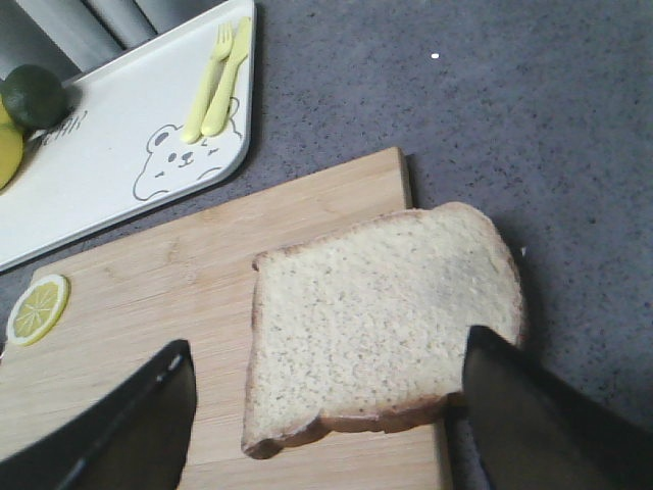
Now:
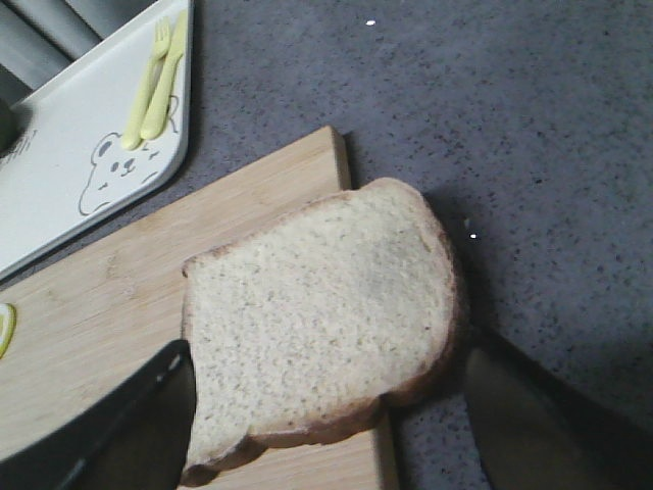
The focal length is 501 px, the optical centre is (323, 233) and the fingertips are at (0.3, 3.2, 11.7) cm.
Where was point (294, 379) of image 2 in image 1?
[365, 371]
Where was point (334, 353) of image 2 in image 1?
[404, 353]
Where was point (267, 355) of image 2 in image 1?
[338, 348]
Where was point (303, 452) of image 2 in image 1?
[365, 438]
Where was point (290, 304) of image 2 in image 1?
[361, 305]
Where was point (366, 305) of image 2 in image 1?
[436, 314]
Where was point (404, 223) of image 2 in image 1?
[474, 244]
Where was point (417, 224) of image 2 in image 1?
[487, 247]
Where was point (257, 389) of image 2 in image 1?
[328, 377]
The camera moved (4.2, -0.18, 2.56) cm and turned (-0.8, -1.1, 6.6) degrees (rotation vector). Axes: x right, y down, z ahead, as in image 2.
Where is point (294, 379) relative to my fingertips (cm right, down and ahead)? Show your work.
Same point in image 1: (365, 371)
Lens distortion: small
Without the rotation = (365, 371) rotated by (0.8, 1.1, -6.6) degrees = (390, 358)
Shift in x = 390 - 294 = 96 px
Pixels from centre = 390 - 323 = 67 px
Depth = (focal length * move right - pixels from centre * move ahead) / shift = (501 * 4.2 - 67 * 2.56) / 96 = (2104.2 - 171.52) / 96 = 1932.68 / 96 = 20.1 cm
Right of the camera = (x - centre x) * depth / focal length = (294 - 323) * 20.1 / 501 = -1.2 cm
Down from the camera = (y - centre y) * depth / focal length = (379 - 233) * 20.1 / 501 = 5.9 cm
From the fingertips = (right, down, depth) - fingertips = (-1.2, 5.9, 20.1) - (0.3, 3.2, 11.7) = (-1.5, 2.7, 8.4) cm
If I closed now, would that point be between the fingertips? no
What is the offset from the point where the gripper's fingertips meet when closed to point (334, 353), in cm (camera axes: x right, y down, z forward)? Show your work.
Same point in image 1: (404, 353)
Lens distortion: small
Without the rotation = (404, 353) rotated by (0.8, 1.1, -6.6) degrees = (426, 335)
Shift in x = 426 - 334 = 92 px
Pixels from centre = 426 - 323 = 103 px
Depth = (focal length * move right - pixels from centre * move ahead) / shift = (501 * 4.2 - 103 * 2.56) / 92 = (2104.2 - 263.68) / 92 = 1840.52 / 92 = 20.0 cm
Right of the camera = (x - centre x) * depth / focal length = (334 - 323) * 20.0 / 501 = 0.4 cm
Down from the camera = (y - centre y) * depth / focal length = (353 - 233) * 20.0 / 501 = 4.8 cm
From the fingertips = (right, down, depth) - fingertips = (0.4, 4.8, 20.0) - (0.3, 3.2, 11.7) = (0.1, 1.6, 8.3) cm
If I closed now, would that point be between the fingertips? no
